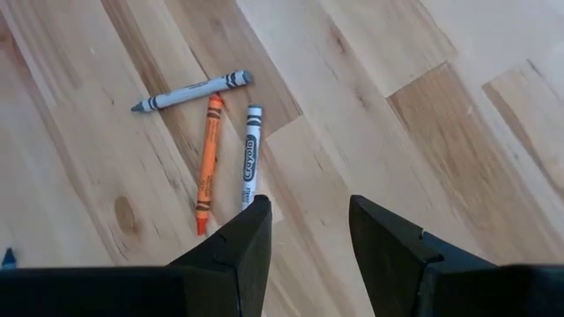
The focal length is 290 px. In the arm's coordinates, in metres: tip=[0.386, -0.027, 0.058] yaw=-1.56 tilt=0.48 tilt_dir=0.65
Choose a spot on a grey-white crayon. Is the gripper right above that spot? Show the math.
Grey-white crayon: at (240, 78)
Where the gripper would land: (337, 192)
Offset right in the image ~ -0.058 m
Offset up in the image ~ 0.071 m
Image right, in the arm's axes = (cos(yaw), sin(yaw)) = (cos(-1.56), sin(-1.56)) = (0.011, -1.000)
Image up, in the arm's axes = (-sin(yaw), cos(yaw)) = (1.000, 0.011)
Move = offset right * image right + offset up * image up = -0.058 * (0.011, -1.000) + 0.071 * (1.000, 0.011) = (0.070, 0.059) m
Goal = tip + move = (0.386, -0.027) + (0.070, 0.059) = (0.456, 0.032) m
Length of the move = sqrt(0.070**2 + 0.059**2) = 0.092 m
Lined up (within 0.02 m)? 0.092 >= 0.02, so no
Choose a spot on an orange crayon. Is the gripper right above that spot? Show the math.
Orange crayon: at (216, 102)
Where the gripper would land: (337, 192)
Offset right in the image ~ -0.076 m
Offset up in the image ~ 0.057 m
Image right, in the arm's axes = (cos(yaw), sin(yaw)) = (cos(-1.56), sin(-1.56)) = (0.011, -1.000)
Image up, in the arm's axes = (-sin(yaw), cos(yaw)) = (1.000, 0.011)
Move = offset right * image right + offset up * image up = -0.076 * (0.011, -1.000) + 0.057 * (1.000, 0.011) = (0.056, 0.077) m
Goal = tip + move = (0.386, -0.027) + (0.056, 0.077) = (0.442, 0.050) m
Length of the move = sqrt(0.056**2 + 0.077**2) = 0.095 m
Lined up (within 0.02 m)? 0.095 >= 0.02, so no
